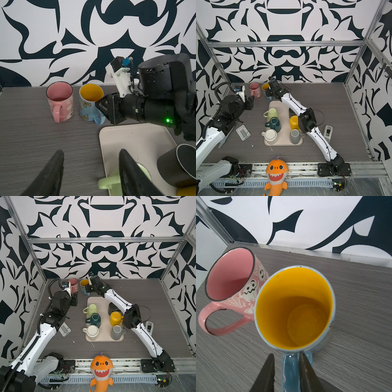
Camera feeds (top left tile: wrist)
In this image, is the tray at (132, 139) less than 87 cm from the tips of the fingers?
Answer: Yes.
